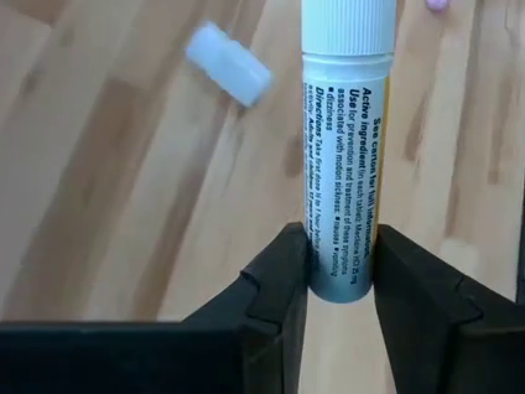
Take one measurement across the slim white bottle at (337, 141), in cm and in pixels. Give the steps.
Actual size ≈ 1.7 cm
Edge pixels: (303, 141), (383, 141)
Size in pixels = 383 - 303 = 80 px
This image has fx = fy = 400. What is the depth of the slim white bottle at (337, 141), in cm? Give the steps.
Distance = focal length × actual size / size in pixels = 400 × 1.7 / 80 = 8.5 cm
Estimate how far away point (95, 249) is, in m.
0.26
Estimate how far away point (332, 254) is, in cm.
9.6
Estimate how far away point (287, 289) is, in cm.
7.0
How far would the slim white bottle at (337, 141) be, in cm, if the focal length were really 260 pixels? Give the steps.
Distance = focal length × actual size / size in pixels = 260 × 1.7 / 80 = 5.5 cm
